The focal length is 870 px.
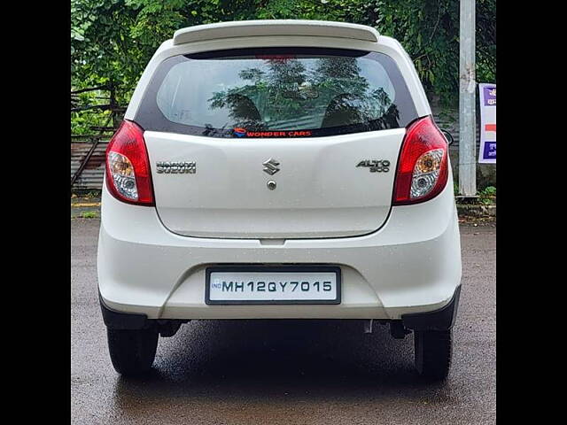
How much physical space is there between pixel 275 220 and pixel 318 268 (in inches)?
10.7

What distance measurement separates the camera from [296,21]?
390 centimetres

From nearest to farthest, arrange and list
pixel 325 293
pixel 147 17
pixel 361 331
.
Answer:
pixel 325 293, pixel 361 331, pixel 147 17

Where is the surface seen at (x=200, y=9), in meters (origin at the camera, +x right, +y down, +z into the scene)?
(-1.23, -3.02, 12.93)

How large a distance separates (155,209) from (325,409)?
1.15 meters

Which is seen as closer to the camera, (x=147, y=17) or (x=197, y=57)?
(x=197, y=57)

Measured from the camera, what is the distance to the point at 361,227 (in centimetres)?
369

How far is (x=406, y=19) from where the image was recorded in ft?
41.1

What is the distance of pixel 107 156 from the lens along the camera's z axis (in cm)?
390

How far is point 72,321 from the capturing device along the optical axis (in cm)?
563

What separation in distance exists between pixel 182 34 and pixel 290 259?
3.80 feet

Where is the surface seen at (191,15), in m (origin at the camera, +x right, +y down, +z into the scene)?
(-1.36, -2.92, 12.93)

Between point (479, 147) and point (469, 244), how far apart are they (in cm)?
372

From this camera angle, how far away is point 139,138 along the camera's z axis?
3781 mm

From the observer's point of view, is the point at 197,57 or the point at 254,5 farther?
the point at 254,5

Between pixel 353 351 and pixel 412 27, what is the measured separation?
8.50 m

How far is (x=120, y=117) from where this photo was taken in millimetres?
14297

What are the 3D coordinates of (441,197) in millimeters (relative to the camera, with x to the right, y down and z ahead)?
(689, -64, 3797)

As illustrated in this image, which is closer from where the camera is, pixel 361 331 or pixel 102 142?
pixel 361 331

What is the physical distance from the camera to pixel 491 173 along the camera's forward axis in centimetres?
1312

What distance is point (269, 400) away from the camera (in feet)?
13.0

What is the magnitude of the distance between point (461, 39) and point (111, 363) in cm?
816

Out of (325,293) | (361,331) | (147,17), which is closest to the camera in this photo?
(325,293)
